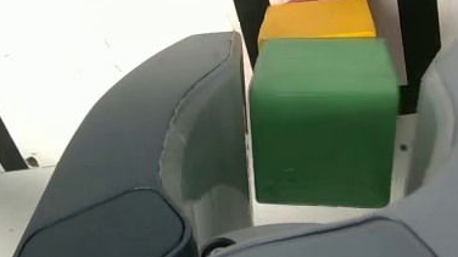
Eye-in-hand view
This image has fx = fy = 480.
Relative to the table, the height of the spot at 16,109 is 0 centimeters.
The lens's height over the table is 24 centimeters.
